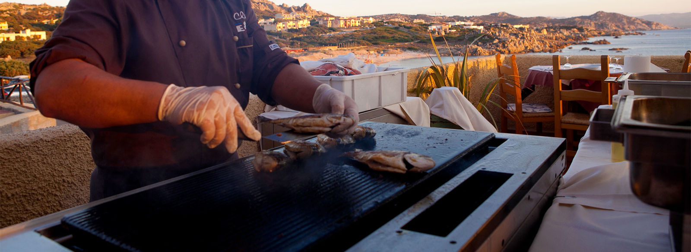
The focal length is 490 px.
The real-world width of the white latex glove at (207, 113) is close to 10 cm.
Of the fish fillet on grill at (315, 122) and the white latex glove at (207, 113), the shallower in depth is the white latex glove.
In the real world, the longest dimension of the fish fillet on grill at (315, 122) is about 21 cm.
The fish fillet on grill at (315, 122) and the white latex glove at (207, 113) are 32 cm apart.
